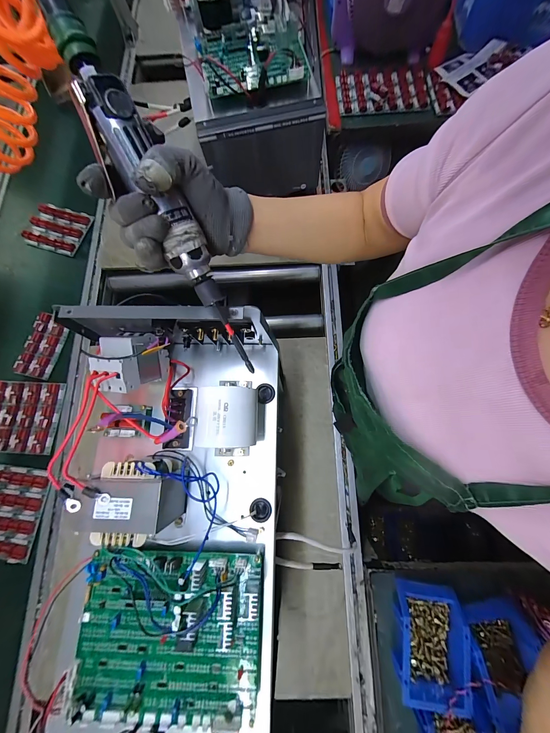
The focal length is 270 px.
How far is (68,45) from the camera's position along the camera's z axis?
189 millimetres

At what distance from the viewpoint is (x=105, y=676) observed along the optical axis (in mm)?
344

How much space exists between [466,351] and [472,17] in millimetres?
1234

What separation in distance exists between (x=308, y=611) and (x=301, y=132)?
0.976 meters

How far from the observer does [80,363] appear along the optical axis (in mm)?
700

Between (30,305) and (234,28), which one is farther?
(30,305)

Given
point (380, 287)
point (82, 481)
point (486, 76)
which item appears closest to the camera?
point (380, 287)

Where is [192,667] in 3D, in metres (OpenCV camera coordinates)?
(-0.091, 0.337, 0.336)

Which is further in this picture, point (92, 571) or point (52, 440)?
point (52, 440)

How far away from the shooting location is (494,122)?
158 millimetres

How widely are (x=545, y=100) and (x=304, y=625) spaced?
0.783 metres

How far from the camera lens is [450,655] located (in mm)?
493

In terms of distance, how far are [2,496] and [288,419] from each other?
2.154 feet

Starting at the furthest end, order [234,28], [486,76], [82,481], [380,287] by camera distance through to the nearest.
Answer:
[486,76]
[234,28]
[82,481]
[380,287]

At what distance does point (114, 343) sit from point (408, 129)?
3.381 feet

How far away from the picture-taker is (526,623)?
0.487m

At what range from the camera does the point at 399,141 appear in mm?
826

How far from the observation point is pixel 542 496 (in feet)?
0.524

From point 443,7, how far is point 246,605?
1472 millimetres

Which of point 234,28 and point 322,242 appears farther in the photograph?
point 234,28

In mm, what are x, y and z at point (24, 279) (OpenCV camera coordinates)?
(-756, -273, 850)

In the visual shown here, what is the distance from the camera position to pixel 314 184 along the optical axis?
0.685 meters

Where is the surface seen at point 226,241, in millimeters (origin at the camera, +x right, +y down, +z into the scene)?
(-48, -129, 272)
